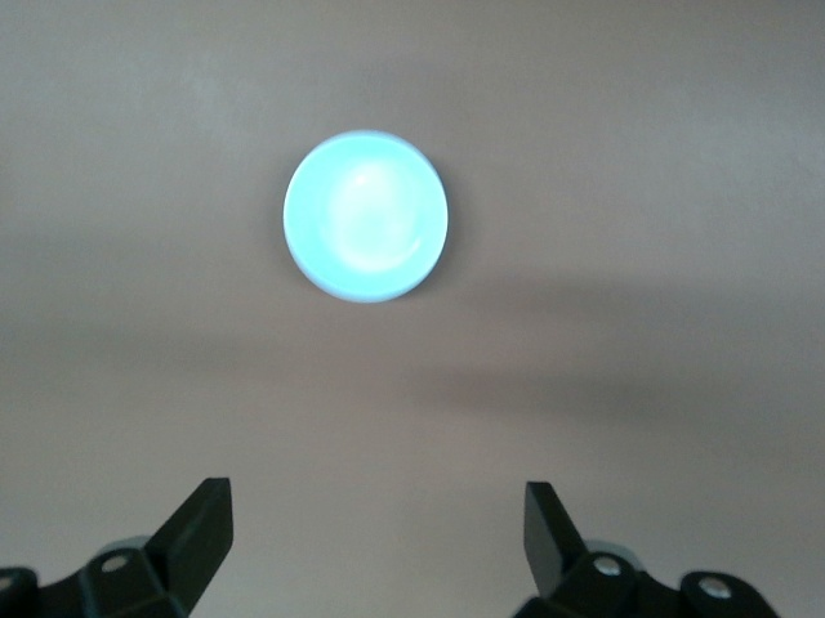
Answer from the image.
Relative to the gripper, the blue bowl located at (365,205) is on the left.
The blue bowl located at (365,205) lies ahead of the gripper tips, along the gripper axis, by 25 cm.
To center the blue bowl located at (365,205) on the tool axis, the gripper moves 3 cm left and 12 cm up.
